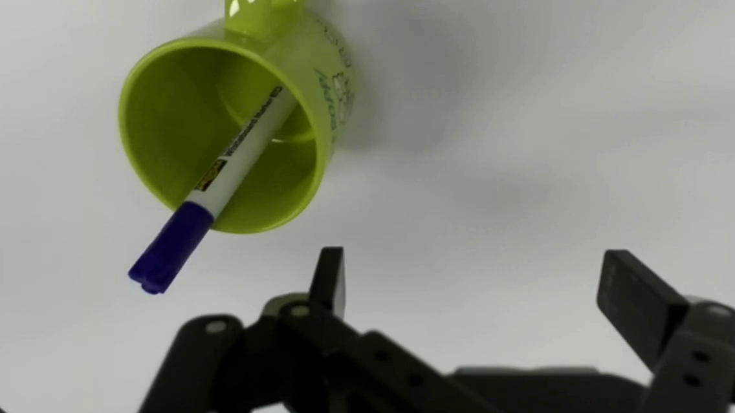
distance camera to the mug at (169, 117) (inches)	8.9
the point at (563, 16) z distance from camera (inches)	9.5
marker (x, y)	(172, 245)
